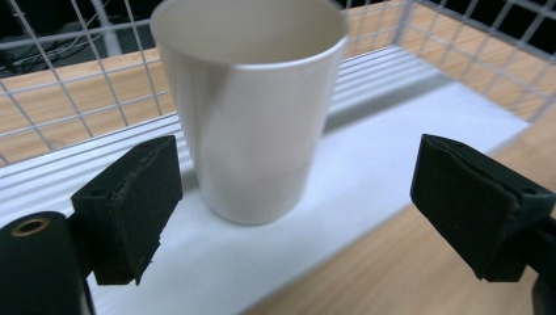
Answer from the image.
**Report the depth value at the white paper cup at 252,110. Give it in millimetres. No need to be exact. Say it as you would aloud.**
One hundred millimetres

**Report the depth value at pixel 350,151. Give it in millimetres. No need to be exact. Say it as you would aloud.**
Two hundred ten millimetres

**Report the depth value at pixel 479,299. Give it in millimetres. No need to be exact. Say it as you would aloud.**
One hundred sixty-one millimetres

**Report the depth value at pixel 7,150. Give it in millimetres. No need to be exact. Say it as you would aloud.**
Two hundred seven millimetres

**Report the depth value at pixel 456,294. Give it in millimetres. No need to be exact. Say it as you would aloud.**
One hundred sixty-two millimetres

**Report the depth value at pixel 143,167. Give it in millimetres. No need to be exact. Say it as you would aloud.**
Seventy-four millimetres

**From the camera, how far is pixel 50,156? Give it in millimetres. No need to be exact. Say it as you would aloud.**
One hundred ninety-four millimetres

